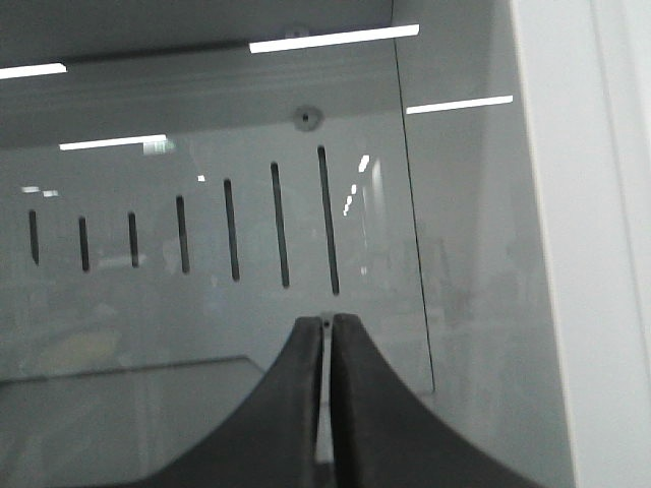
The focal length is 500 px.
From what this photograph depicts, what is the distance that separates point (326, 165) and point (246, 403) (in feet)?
3.181

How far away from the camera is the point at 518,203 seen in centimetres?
16.9

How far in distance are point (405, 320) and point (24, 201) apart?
0.808 m

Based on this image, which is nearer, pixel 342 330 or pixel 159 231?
pixel 342 330

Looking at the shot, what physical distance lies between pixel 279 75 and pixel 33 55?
499mm

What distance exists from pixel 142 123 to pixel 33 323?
1.505 ft

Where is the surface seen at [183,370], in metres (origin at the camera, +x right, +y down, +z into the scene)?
(-0.284, 0.288, 1.030)

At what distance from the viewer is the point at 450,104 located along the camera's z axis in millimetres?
224

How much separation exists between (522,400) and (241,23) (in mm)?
985

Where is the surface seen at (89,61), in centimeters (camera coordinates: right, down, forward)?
(-48.7, -35.1, 105.5)

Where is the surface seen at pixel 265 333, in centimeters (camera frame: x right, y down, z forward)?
(-11.5, 21.2, 101.7)

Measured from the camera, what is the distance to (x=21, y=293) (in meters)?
1.016

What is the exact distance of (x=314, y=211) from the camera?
103.1cm

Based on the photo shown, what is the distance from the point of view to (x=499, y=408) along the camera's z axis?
7.80 inches

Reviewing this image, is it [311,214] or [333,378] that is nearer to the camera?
[333,378]

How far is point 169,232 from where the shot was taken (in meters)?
1.027

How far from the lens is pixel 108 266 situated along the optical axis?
3.348 feet

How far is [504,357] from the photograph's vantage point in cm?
18.9

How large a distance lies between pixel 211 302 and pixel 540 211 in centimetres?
92.3

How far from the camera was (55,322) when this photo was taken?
1.014 meters
